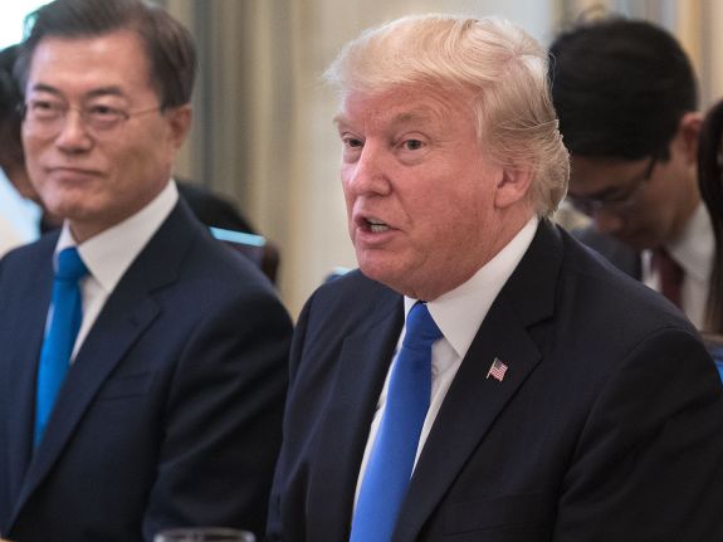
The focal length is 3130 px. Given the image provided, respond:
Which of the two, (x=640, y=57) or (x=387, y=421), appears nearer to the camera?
(x=387, y=421)

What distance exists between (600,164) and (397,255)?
2.45 metres

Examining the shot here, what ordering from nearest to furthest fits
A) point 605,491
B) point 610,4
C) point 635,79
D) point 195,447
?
1. point 605,491
2. point 195,447
3. point 635,79
4. point 610,4

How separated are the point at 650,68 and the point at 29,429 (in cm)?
176

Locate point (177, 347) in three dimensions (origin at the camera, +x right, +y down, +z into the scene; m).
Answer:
(-0.32, 0.13, 5.44)

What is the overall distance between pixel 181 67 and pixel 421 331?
5.98 feet

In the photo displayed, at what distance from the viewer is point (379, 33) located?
13.9 feet

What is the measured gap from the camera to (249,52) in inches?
425

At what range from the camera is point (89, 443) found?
5.45m

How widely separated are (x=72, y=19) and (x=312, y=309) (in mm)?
1192

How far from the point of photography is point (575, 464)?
12.6ft

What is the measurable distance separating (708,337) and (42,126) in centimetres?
177

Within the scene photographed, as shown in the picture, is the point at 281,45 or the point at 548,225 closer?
the point at 548,225

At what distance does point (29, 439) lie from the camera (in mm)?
5632

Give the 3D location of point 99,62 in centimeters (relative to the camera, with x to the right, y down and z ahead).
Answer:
(-48, -39, 580)

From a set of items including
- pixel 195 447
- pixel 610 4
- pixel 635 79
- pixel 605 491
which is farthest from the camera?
pixel 610 4

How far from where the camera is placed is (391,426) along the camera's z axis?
14.0ft

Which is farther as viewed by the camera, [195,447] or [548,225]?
[195,447]

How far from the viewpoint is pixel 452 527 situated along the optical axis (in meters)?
3.96

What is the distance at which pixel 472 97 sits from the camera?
4.11 metres

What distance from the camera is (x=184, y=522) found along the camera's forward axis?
5173 millimetres

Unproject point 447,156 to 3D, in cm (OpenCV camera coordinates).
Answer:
(11, -15, 413)

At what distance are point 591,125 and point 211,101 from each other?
449 cm
